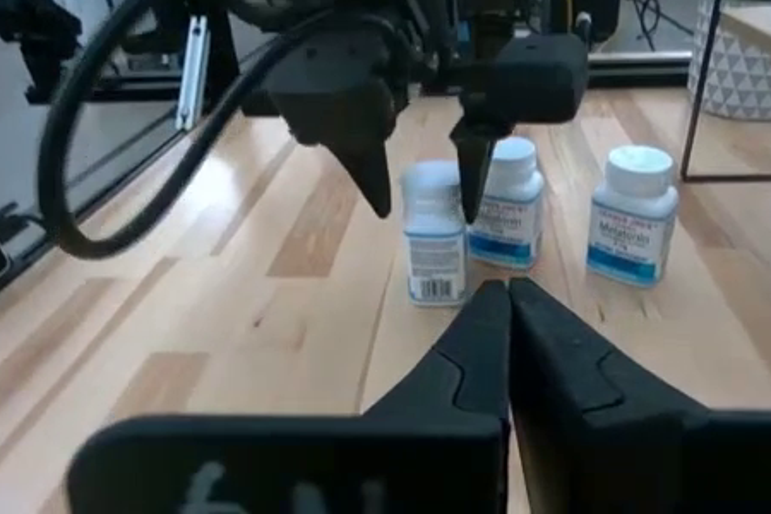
<question>Considering true physical size, which is larger: the white bottle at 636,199 or the round cap at 639,163?
A: the white bottle
B: the round cap</question>
<answer>A</answer>
<question>If the round cap at 639,163 marks the destination, how far should the white bottle at 636,199 travel left/right, up/down and forward/back as the camera sees it?
A: 0.2 centimetres to the right, 2.2 centimetres up and 0.0 centimetres forward
B: 0.2 centimetres to the right, 2.2 centimetres down and 0.0 centimetres forward</question>
<answer>A</answer>
